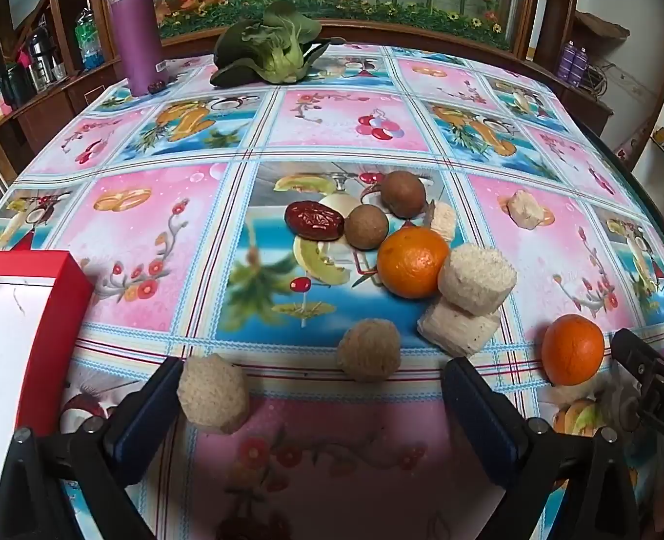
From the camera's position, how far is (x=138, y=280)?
0.132 metres

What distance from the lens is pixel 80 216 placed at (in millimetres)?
161

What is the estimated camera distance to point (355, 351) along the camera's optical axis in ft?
0.343

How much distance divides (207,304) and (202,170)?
0.355 ft

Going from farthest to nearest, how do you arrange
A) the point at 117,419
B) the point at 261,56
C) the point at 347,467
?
the point at 261,56 > the point at 347,467 > the point at 117,419

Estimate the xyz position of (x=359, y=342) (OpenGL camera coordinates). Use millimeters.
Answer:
(10, -26, -105)

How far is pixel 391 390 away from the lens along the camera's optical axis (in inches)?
4.26

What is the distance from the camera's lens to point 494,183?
0.194 m

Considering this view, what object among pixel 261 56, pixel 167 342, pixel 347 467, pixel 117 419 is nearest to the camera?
pixel 117 419

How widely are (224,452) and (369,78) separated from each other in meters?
0.389

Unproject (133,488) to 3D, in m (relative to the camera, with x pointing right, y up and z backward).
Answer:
(-0.075, -0.085, -0.074)

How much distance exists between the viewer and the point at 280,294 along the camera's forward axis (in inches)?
5.20

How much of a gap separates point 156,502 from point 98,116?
0.433 m

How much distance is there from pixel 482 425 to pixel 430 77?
0.420m

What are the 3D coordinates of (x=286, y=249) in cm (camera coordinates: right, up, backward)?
(-2.3, 1.0, -14.7)

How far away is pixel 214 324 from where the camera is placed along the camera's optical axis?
121 mm

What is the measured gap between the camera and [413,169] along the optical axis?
19.3cm

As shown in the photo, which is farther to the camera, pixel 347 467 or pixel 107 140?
pixel 107 140

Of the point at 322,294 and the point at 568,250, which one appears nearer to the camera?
the point at 322,294

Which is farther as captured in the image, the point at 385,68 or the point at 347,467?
the point at 385,68

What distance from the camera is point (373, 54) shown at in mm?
365

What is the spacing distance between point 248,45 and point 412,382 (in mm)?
327

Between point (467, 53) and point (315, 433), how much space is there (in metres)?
1.356
